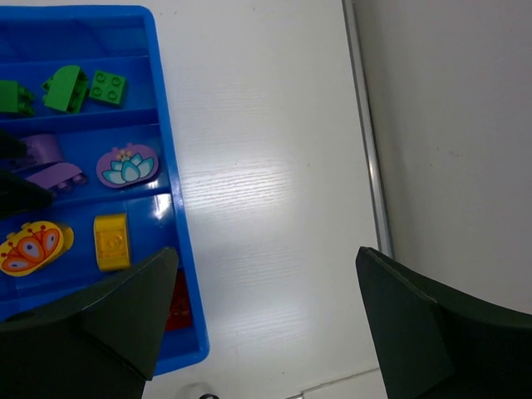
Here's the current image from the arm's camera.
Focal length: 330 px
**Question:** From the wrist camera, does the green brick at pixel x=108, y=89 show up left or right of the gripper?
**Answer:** left

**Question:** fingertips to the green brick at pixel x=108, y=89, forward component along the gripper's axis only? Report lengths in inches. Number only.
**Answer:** 9.7

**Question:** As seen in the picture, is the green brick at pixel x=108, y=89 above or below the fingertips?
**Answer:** above

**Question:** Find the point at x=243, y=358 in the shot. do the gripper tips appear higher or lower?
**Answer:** higher

